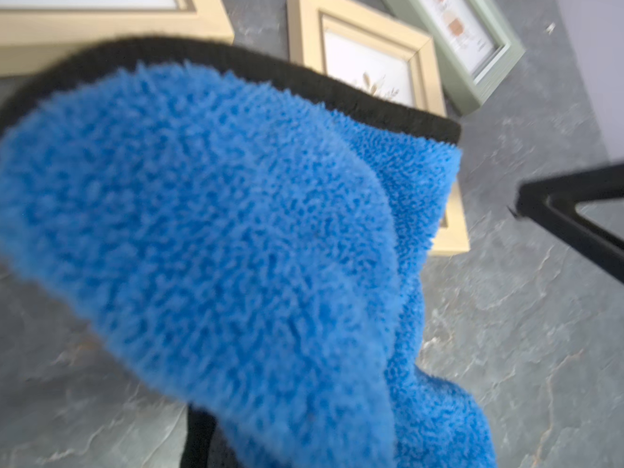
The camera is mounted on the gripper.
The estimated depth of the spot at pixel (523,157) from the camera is 15.0 inches.
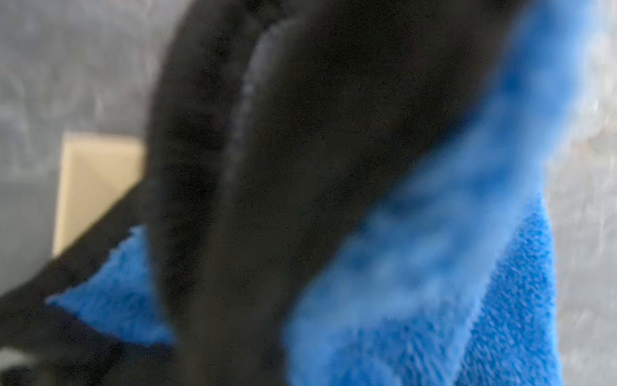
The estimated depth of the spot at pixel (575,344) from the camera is 6.7 inches.
